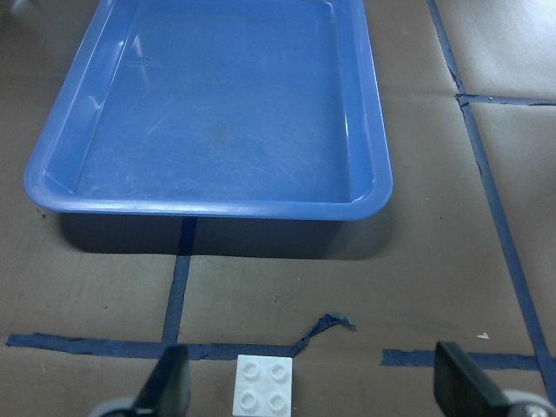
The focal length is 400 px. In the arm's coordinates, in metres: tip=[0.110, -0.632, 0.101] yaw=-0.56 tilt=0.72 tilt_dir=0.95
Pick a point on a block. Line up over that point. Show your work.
Block: at (263, 377)
Where the gripper would land: (293, 399)
Error right in the image ≈ -0.018 m
Error up in the image ≈ 0.008 m
Image right, in the arm's axes = (cos(yaw), sin(yaw)) = (cos(-0.56), sin(-0.56)) = (0.847, -0.531)
Image up, in the arm's axes = (-sin(yaw), cos(yaw)) = (0.531, 0.847)
Move = error right × image right + error up × image up = -0.018 × (0.847, -0.531) + 0.008 × (0.531, 0.847) = (-0.011, 0.016) m
New position = tip + move = (0.110, -0.632) + (-0.011, 0.016) = (0.099, -0.616) m
Distance to move = √((-0.011)² + 0.016²) = 0.019 m
Lined up to begin with (within 0.02 m)? 0.019 < 0.02, so yes
